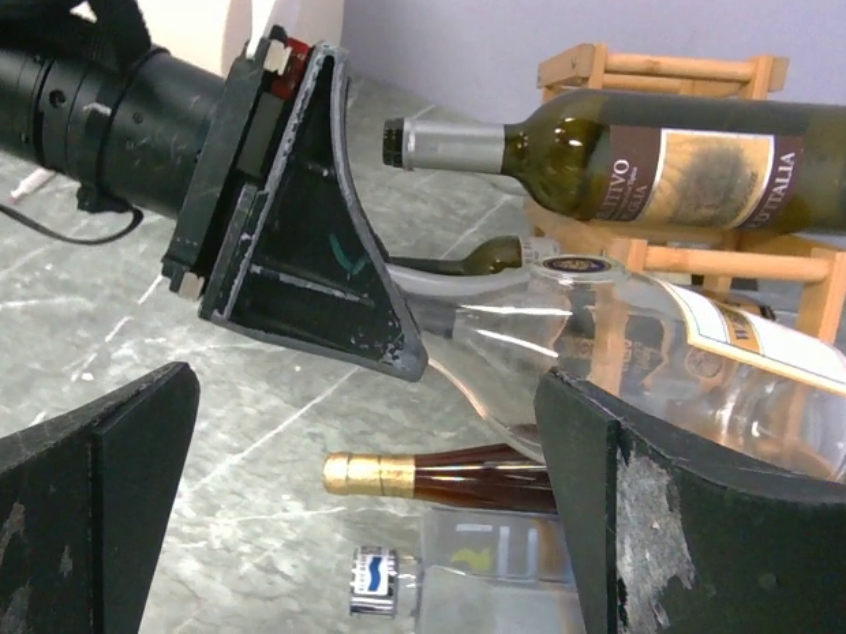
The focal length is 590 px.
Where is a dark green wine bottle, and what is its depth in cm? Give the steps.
Location: (687, 157)
Edges: (651, 227), (660, 95)
Span in the image = √((660 - 651)² + (227 - 95)²) = 132 px
True span ≈ 7.1 cm
Distance from the camera = focal length · true span / span in the image = 590 · 7.1 / 132 = 31.7 cm
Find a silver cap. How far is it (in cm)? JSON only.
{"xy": [386, 582], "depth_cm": 28.7}
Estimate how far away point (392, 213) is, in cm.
59.8
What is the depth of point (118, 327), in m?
0.525
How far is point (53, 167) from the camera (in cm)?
21.0
